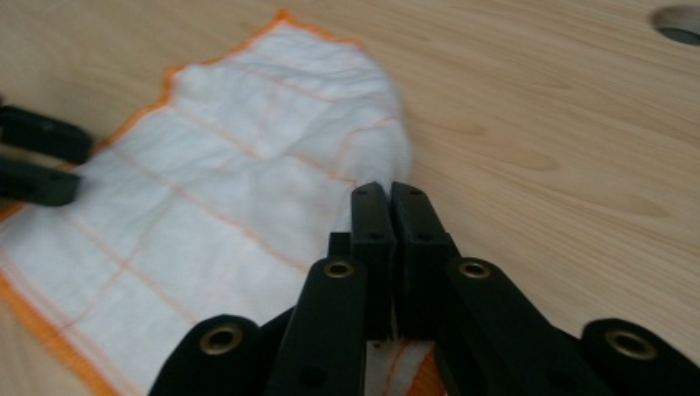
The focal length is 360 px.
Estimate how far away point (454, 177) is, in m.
0.188
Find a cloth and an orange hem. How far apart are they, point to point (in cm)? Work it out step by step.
Cloth: pixel (185, 243), depth ≈ 17.8 cm
Orange hem: pixel (27, 315), depth ≈ 16.7 cm
Gap in the image plane ≈ 7.7 cm
Depth gap = 17.8 - 16.7 = 1.1 cm
Straight-line distance = sqrt(gap in the image plane^2 + depth gap^2) = sqrt(7.7^2 + 1.1^2) = 7.8 cm
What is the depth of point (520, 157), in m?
0.191
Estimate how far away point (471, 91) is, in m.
0.223
